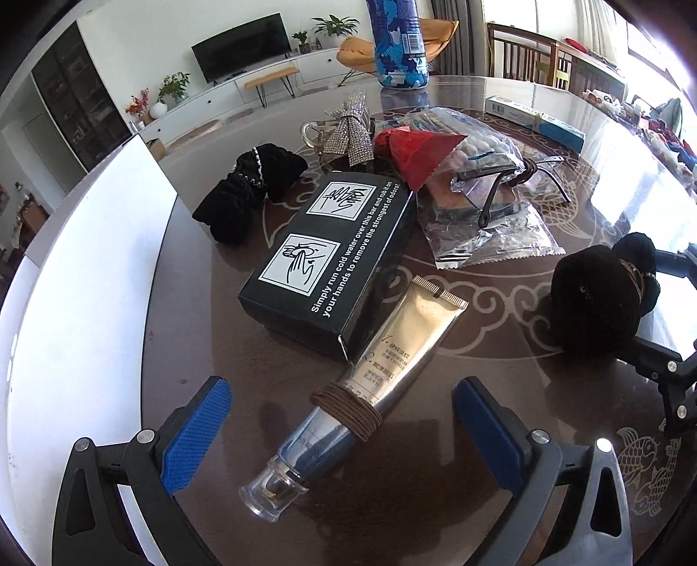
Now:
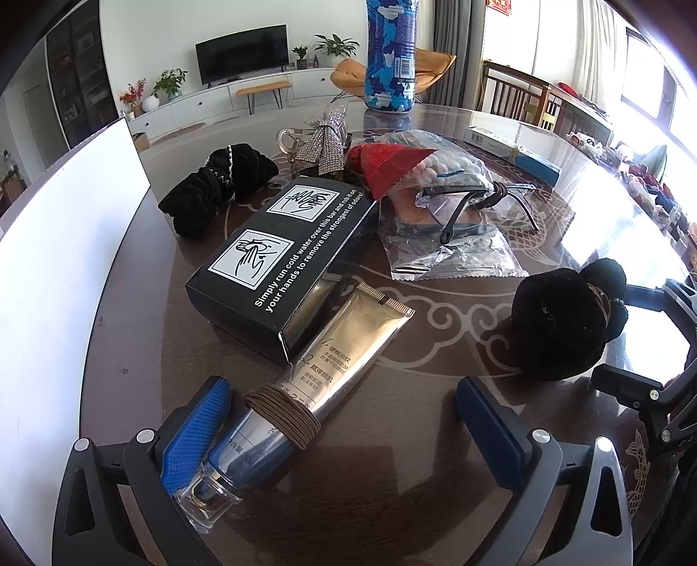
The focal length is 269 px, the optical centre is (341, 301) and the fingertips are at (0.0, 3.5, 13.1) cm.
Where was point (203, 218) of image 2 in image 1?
[240, 222]
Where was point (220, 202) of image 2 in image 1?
[255, 204]
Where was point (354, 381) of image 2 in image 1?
[412, 374]
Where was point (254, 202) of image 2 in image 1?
[288, 200]
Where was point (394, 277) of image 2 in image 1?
[438, 266]
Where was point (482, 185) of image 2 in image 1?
[513, 164]
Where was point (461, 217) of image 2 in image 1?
[495, 198]
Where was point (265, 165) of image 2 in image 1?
[295, 163]
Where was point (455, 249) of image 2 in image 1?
[493, 231]
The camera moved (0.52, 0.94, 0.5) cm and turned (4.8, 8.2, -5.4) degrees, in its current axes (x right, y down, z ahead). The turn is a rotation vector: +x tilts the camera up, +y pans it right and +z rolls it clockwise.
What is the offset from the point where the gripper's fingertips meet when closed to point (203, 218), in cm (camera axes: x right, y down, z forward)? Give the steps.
In image 1: (240, 222)
Lens distortion: too large to triangulate
Depth by eye ≈ 16.6 cm
Right of the camera ≈ -9.8 cm
Down from the camera ≈ -5.9 cm
Offset = (right, down, depth) - fingertips = (-9.8, -5.9, 16.6) - (0.0, 3.5, 13.1) = (-9.8, -9.4, 3.5) cm
Between the fingers? no
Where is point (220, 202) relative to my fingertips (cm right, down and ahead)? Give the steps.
In image 1: (255, 204)
Lens distortion: too large to triangulate
Depth by eye ≈ 18.4 cm
Right of the camera ≈ -9.4 cm
Down from the camera ≈ -7.8 cm
Offset = (right, down, depth) - fingertips = (-9.4, -7.8, 18.4) - (0.0, 3.5, 13.1) = (-9.4, -11.3, 5.3) cm
Between the fingers? no
